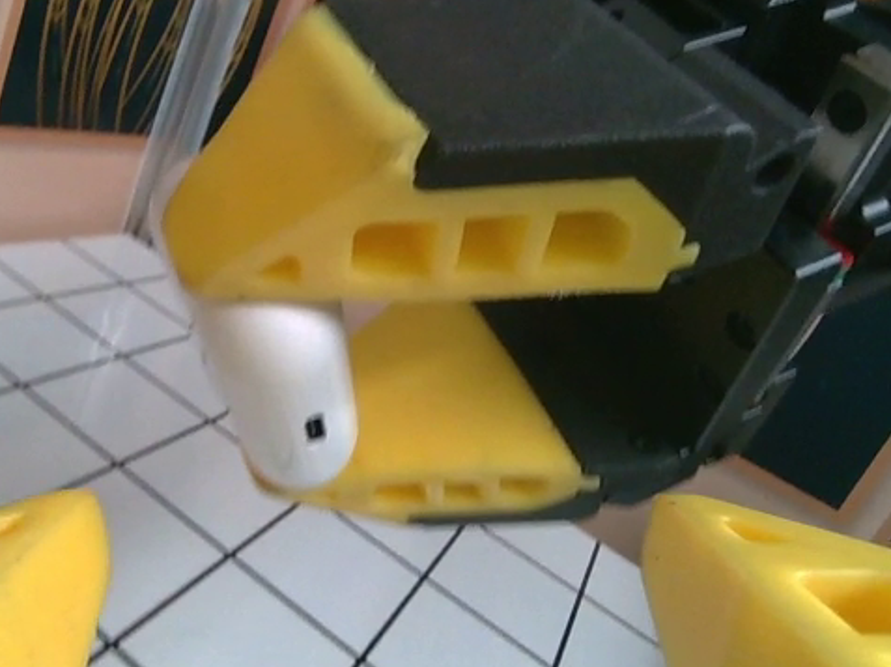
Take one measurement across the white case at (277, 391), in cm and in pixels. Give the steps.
Real size ≈ 1.9 cm
Edges: (225, 399), (351, 381)
Apparent size = √((351 − 225)² + (399 − 381)²) = 127 px
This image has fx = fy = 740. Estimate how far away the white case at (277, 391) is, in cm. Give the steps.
Depth = focal length × real size ÷ apparent size = 740 × 1.9 ÷ 127 = 11.1 cm
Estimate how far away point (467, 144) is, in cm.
8.0
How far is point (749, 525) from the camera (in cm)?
8.2
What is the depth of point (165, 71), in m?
0.821
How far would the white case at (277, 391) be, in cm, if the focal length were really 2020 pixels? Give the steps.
Depth = focal length × real size ÷ apparent size = 2020 × 1.9 ÷ 127 = 30.2 cm
